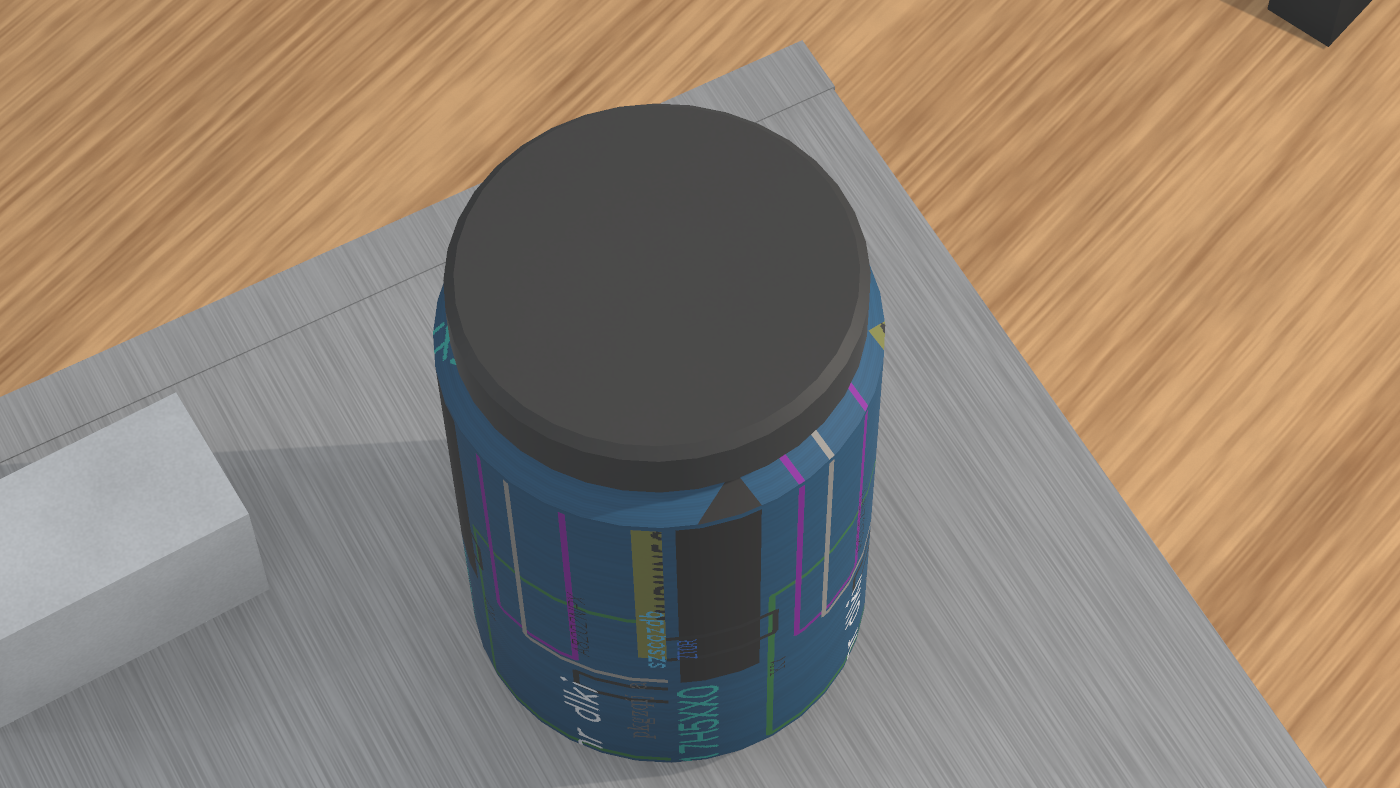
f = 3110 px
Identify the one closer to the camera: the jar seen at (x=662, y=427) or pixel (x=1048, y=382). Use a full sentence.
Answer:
Of the jar seen at (x=662, y=427) and pixel (x=1048, y=382), nearest the camera position is the jar seen at (x=662, y=427).
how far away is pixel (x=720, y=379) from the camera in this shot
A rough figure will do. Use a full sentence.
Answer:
From the look of it, pixel (x=720, y=379) is 551 millimetres from the camera.
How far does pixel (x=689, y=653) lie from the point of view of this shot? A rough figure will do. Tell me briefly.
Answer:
The distance between the lens and pixel (x=689, y=653) is 603 millimetres.
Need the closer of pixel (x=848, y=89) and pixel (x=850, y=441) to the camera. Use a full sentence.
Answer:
Between pixel (x=848, y=89) and pixel (x=850, y=441), the one that comes first in depth is pixel (x=850, y=441).
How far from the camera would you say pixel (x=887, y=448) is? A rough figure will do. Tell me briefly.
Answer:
Pixel (x=887, y=448) has a depth from the camera of 691 millimetres.
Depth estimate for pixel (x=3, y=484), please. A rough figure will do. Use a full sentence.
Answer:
From the viewpoint of this photo, pixel (x=3, y=484) is 650 millimetres away.
